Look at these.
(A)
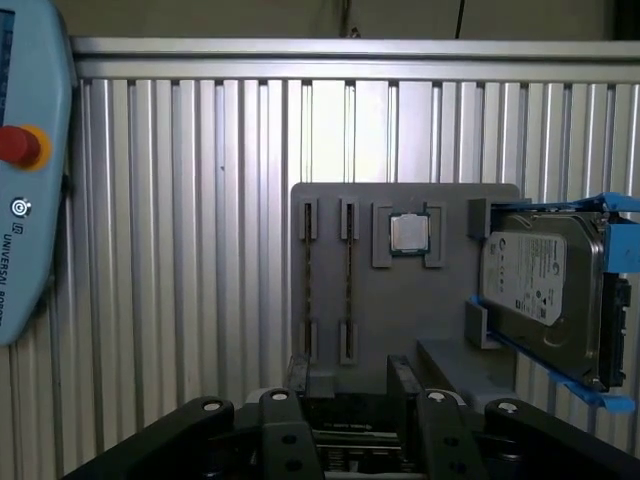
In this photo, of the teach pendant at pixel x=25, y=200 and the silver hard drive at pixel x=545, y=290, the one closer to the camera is the silver hard drive.
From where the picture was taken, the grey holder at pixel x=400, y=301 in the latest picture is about 361 mm away.
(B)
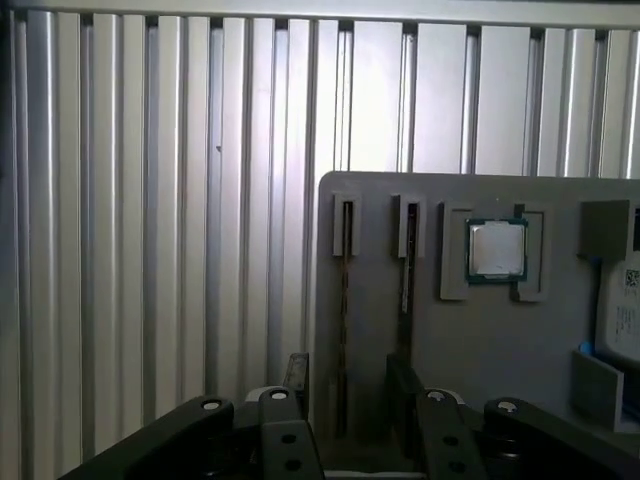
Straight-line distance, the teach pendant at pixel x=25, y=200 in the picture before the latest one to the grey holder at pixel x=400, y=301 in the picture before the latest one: 332 mm.
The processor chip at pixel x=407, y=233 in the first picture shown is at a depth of 345 mm.
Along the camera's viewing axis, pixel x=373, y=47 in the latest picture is 241 mm out.
